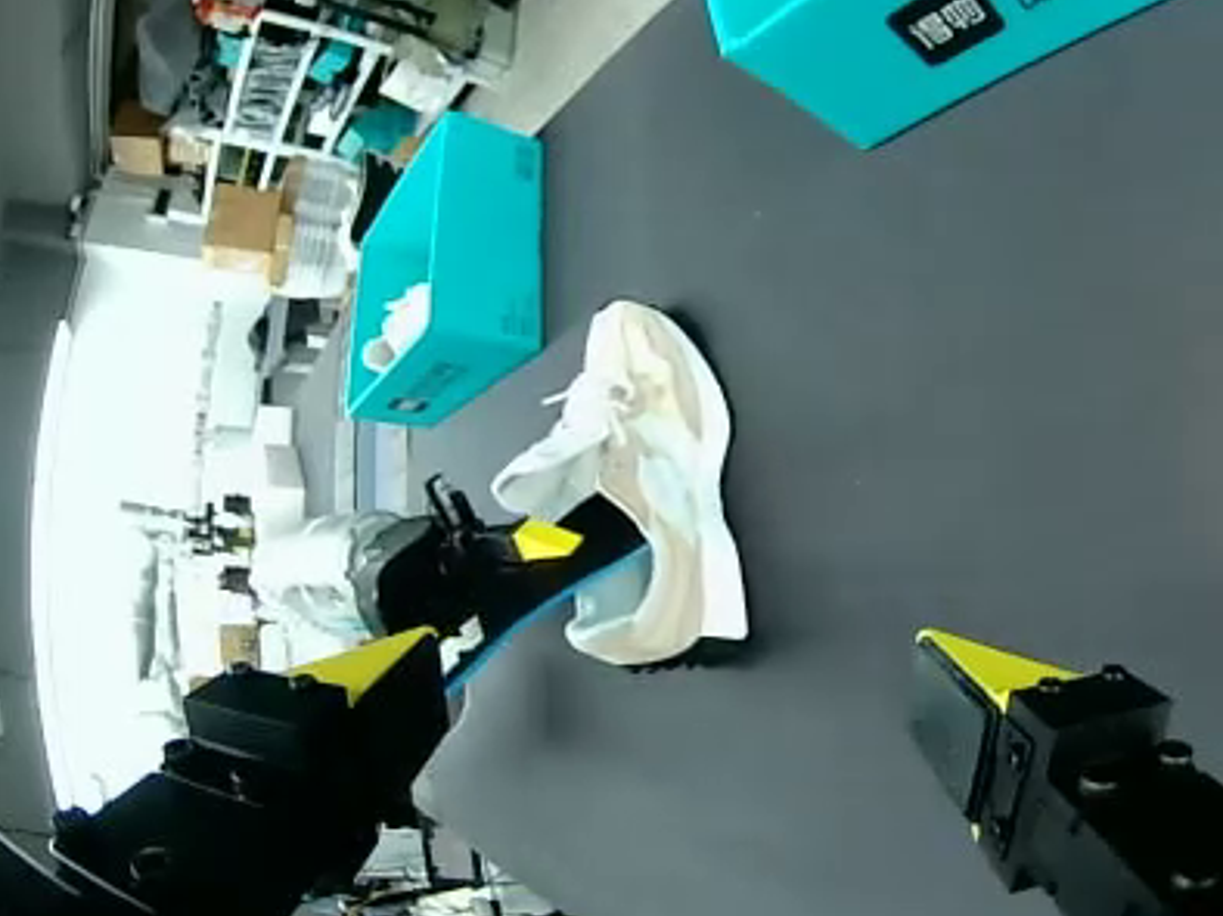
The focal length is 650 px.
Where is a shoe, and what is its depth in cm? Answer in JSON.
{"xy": [640, 439], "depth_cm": 45.3}
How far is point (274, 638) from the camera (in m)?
3.640
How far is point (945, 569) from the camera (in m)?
0.344
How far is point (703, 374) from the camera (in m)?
0.491
